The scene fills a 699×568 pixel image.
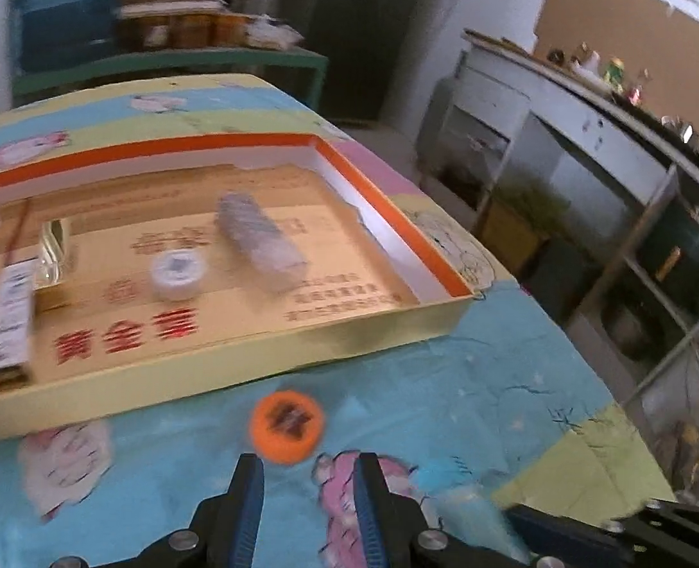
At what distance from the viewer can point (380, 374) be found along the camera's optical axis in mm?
201

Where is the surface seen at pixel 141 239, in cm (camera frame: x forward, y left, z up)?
(22.7, 13.1, 3.4)

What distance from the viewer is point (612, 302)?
1.091 metres

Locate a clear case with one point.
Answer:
[262, 242]

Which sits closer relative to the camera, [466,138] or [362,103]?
[466,138]

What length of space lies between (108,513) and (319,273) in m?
0.180

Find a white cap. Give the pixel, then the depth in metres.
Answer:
[176, 276], 0.196 metres

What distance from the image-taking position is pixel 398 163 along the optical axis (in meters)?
1.938

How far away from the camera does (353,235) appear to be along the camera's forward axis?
28.8 centimetres

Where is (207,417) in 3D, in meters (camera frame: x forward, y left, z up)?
(0.154, 0.061, -0.056)

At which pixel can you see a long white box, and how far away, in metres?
(11, 326), 0.143 metres

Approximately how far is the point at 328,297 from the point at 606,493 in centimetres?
21.5

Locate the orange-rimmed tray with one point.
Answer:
(188,384)

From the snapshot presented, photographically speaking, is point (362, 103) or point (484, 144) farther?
point (362, 103)

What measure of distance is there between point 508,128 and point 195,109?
112.5 centimetres

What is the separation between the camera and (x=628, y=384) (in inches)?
40.24

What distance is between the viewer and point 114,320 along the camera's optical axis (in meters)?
0.178

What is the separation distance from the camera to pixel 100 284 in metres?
0.193

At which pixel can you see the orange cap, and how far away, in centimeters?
[287, 422], 15.3 centimeters

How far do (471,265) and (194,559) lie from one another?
0.294 meters

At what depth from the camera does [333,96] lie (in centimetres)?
204.8

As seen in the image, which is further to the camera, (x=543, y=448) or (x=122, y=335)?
(x=543, y=448)
